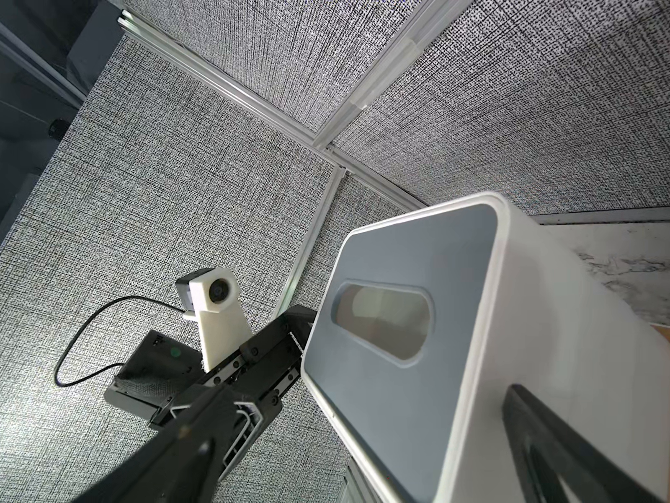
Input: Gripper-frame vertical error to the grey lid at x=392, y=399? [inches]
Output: 1.0 inches down.
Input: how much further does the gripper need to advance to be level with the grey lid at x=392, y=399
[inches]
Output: 0.8 inches.
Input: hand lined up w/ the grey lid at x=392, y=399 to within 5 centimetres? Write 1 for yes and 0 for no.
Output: 1
